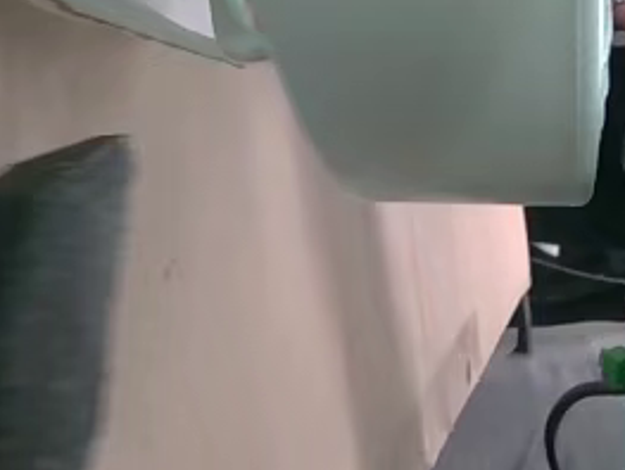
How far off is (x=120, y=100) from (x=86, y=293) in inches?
2.34

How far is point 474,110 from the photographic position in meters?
0.079

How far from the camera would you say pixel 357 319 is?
0.869 ft

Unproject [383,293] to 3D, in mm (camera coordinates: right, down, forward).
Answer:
(22, 17, 289)

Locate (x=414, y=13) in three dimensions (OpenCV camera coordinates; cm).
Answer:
(0.8, -1.7, 7.2)

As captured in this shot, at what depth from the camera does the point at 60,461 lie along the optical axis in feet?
0.272

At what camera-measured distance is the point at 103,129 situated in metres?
0.142

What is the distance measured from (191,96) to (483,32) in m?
0.106

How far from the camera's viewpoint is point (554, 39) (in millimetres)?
72

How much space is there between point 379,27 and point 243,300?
125 millimetres

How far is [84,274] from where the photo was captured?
0.095m

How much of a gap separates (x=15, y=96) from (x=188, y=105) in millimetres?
51

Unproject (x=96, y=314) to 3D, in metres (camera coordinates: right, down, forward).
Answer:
(-0.022, 0.008, 0.098)

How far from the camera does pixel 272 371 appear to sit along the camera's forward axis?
0.206m

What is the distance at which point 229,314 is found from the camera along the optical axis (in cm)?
18.6

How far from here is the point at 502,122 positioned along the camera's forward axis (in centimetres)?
8.0
